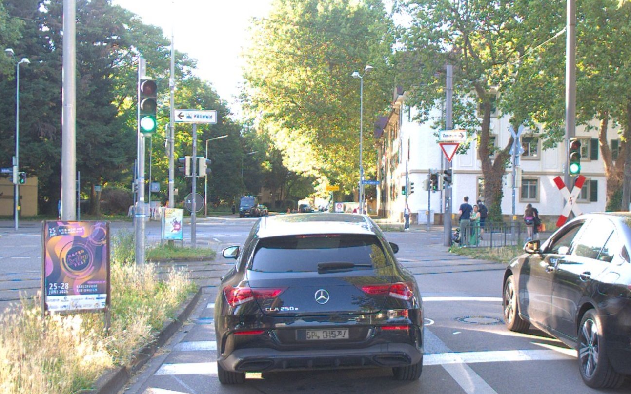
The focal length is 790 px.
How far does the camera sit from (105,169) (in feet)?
193

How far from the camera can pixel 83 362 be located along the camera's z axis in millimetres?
6321

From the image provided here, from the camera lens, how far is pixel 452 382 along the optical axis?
22.5ft

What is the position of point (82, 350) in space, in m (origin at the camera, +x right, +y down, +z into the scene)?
(-1.88, 1.19, 6.40)

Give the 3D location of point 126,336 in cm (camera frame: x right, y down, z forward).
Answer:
(-186, 131, 777)

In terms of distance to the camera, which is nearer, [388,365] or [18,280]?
[388,365]

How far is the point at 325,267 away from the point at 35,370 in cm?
217

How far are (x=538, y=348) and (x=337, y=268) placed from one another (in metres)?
3.25

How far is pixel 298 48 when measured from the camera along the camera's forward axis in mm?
63989

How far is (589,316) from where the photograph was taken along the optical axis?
6.90 meters

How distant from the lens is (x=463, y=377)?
23.0 feet

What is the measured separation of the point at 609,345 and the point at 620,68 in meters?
27.9

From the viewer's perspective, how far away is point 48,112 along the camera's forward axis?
2191 inches

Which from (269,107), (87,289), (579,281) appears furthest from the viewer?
(269,107)

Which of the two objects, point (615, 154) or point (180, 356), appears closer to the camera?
point (180, 356)

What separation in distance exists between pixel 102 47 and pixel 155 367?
54.0 meters

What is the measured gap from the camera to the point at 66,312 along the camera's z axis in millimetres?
7814

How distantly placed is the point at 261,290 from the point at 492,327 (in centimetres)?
459

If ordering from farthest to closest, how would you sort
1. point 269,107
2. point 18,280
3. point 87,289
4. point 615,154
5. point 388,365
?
1. point 269,107
2. point 615,154
3. point 18,280
4. point 87,289
5. point 388,365

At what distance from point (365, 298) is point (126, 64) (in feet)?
195

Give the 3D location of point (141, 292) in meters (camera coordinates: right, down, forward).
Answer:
(-2.70, 1.42, 12.28)

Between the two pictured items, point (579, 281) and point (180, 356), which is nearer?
point (579, 281)

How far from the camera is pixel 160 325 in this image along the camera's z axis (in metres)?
9.15
